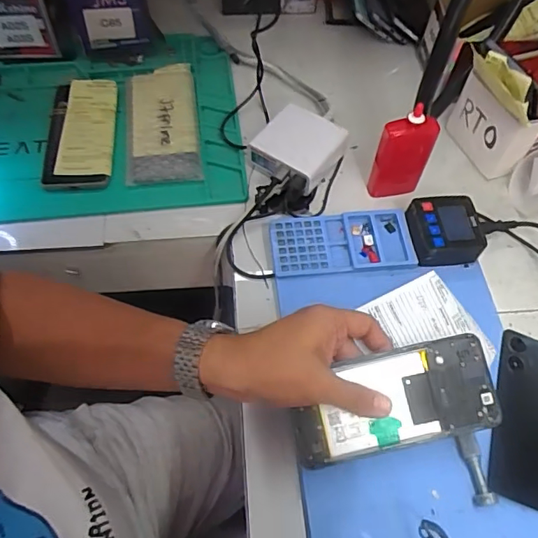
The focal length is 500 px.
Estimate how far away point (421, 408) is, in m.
0.391
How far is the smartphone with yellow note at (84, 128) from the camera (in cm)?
60.7
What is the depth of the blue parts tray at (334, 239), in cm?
53.3
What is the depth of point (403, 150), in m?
0.533
